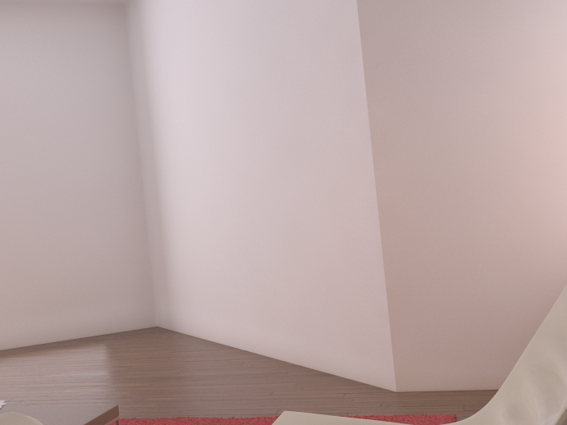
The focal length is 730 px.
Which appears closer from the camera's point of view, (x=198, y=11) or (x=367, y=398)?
(x=367, y=398)

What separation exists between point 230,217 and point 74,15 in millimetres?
3008

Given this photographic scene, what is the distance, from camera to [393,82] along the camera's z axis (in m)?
3.78

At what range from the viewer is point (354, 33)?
3856 millimetres

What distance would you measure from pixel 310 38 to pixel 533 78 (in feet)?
4.18

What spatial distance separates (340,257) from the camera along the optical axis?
164 inches

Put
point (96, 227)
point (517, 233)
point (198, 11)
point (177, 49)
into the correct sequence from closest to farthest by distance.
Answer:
point (517, 233) < point (198, 11) < point (177, 49) < point (96, 227)

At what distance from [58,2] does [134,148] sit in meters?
1.57

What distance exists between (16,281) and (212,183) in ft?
7.72

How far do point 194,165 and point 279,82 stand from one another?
1609 mm

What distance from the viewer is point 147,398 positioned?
13.6ft

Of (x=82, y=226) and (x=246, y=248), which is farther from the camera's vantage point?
(x=82, y=226)

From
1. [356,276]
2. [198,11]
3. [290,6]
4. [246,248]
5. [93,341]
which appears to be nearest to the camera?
[356,276]

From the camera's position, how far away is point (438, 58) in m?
3.73

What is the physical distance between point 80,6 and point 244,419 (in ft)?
16.4

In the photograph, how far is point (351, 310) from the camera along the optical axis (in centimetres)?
411

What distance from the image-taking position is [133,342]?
248 inches

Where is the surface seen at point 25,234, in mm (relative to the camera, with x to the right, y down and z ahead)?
(-2439, 205, 6720)

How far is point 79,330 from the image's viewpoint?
689 centimetres

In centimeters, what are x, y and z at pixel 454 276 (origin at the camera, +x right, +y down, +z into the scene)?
(86, 32, 373)

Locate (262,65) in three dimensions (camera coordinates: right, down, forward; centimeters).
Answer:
(-14, -96, 478)

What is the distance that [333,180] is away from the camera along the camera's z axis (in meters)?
4.16

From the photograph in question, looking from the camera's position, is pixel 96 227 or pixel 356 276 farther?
pixel 96 227
